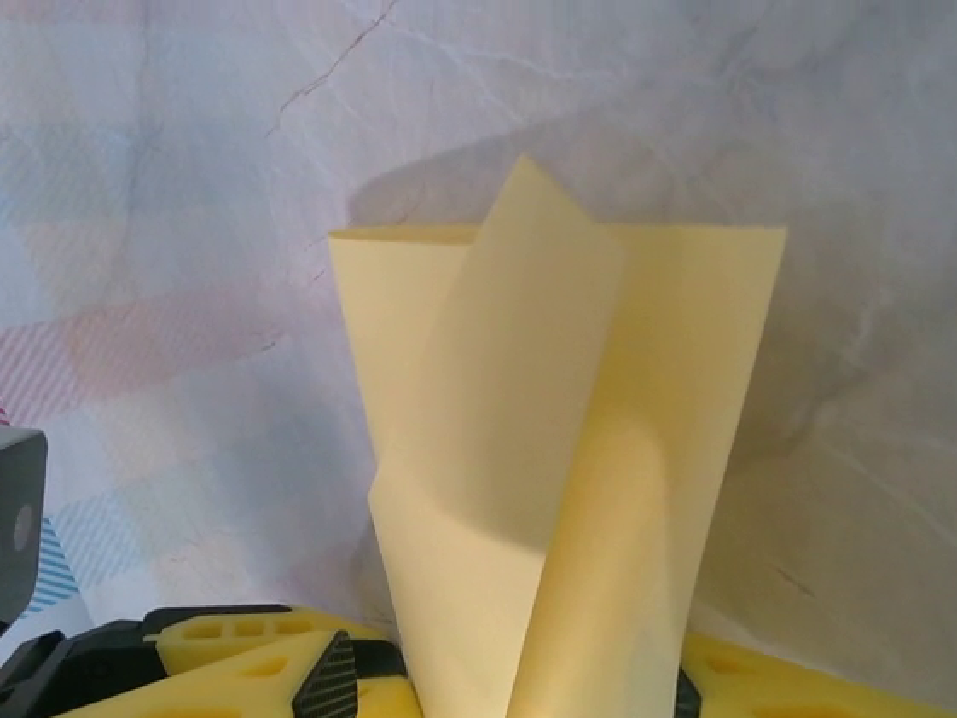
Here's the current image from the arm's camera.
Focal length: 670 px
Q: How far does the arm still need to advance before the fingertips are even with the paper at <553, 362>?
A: I'd say 2 cm.
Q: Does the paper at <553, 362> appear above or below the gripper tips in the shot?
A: In the shot, the paper at <553, 362> is above the gripper tips.
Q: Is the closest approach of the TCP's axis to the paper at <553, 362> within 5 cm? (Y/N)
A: Y
